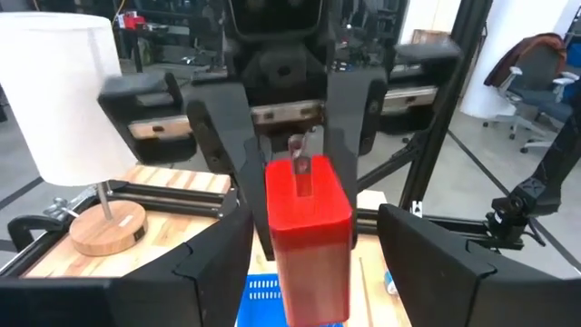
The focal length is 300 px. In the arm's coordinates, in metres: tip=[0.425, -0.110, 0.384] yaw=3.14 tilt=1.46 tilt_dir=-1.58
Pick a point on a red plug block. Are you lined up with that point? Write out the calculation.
Red plug block: pixel (307, 203)
Where the gripper would land if lowered vertically: (319, 217)
Gap right in the picture ≈ -0.006 m
Gap up in the picture ≈ -0.004 m
Picture right, in the arm's axes = (cos(yaw), sin(yaw)) = (cos(3.14), sin(3.14)) = (-1.000, 0.002)
Picture up, in the arm's axes = (-sin(yaw), cos(yaw)) = (-0.002, -1.000)
Move = gap right × picture right + gap up × picture up = -0.006 × (-1.000, 0.002) + (-0.004) × (-0.002, -1.000) = (0.006, 0.004) m
Target = tip + move = (0.425, -0.110) + (0.006, 0.004) = (0.431, -0.106) m
Distance to move = √(0.006² + 0.004²) = 0.007 m
Lined up (within 0.02 m)? 0.007 < 0.02, so yes
